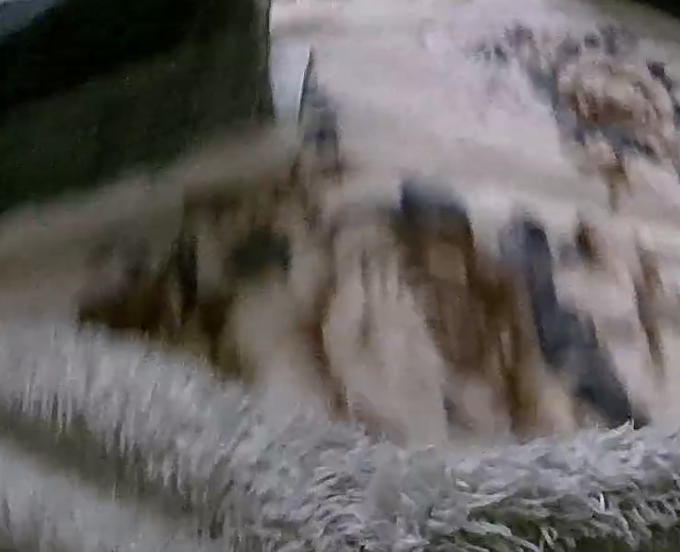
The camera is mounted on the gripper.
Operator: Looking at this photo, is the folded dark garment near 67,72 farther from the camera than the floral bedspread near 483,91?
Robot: No.
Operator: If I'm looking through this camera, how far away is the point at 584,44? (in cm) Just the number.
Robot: 50.8
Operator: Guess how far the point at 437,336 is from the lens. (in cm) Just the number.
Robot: 35.6
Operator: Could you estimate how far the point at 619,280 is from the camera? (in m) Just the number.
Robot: 0.368
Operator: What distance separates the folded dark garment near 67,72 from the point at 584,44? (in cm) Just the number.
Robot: 46.0
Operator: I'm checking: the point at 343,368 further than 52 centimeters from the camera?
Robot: No.
